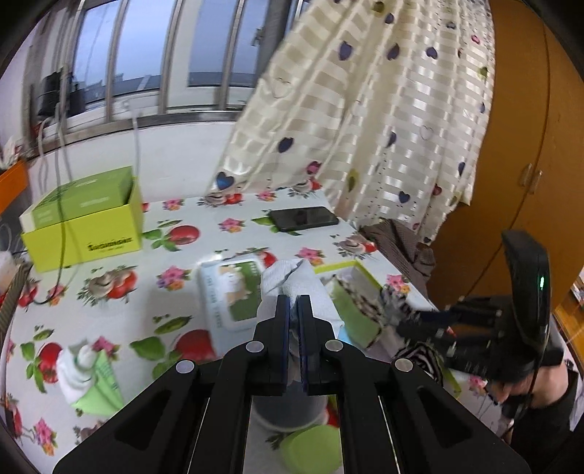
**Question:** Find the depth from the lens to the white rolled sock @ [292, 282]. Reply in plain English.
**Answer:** The depth of the white rolled sock @ [292, 282] is 14.0 cm.

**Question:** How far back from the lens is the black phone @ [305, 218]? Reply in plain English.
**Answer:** The black phone @ [305, 218] lies at roughly 52.3 cm from the camera.

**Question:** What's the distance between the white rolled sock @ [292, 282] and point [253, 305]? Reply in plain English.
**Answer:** The actual distance between the white rolled sock @ [292, 282] and point [253, 305] is close to 10.9 cm.

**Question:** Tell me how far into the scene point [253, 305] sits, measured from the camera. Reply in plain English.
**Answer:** From the viewpoint of this photo, point [253, 305] is 23.2 cm away.

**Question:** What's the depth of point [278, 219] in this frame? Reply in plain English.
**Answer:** Point [278, 219] has a depth from the camera of 49.5 cm.

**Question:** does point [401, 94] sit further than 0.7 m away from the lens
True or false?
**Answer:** False

